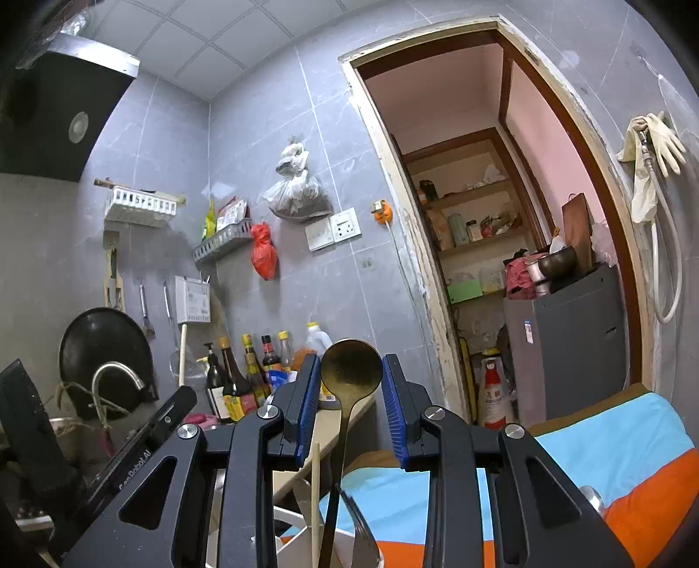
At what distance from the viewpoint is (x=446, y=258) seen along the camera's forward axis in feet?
6.366

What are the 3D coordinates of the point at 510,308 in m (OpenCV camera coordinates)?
(0.831, 0.083, 1.190)

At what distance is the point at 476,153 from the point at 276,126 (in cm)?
167.0

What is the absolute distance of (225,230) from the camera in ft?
2.708

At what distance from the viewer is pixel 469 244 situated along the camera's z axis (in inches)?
71.11

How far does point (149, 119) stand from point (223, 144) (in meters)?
0.406

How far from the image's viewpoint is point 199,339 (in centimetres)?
83.8

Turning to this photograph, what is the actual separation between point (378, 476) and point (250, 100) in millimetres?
1424

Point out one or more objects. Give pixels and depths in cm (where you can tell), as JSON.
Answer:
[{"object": "dark brass spoon", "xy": [351, 367], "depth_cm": 11.6}, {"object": "open doorway", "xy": [503, 240], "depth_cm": 175.3}, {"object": "fork", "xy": [363, 529]}, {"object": "white holder", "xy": [302, 524]}, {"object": "chopstick", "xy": [315, 498]}]

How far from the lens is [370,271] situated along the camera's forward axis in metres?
0.755

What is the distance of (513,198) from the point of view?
1.679 metres

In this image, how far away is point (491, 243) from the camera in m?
1.794

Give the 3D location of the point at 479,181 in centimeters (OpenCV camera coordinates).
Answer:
(103.8, -86.9, 180.6)

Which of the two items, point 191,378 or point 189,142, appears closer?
point 191,378

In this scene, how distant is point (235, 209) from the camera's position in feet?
2.818

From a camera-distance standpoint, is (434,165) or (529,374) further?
(434,165)

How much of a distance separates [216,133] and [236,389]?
1.184 metres

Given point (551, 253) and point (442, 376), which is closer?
point (442, 376)
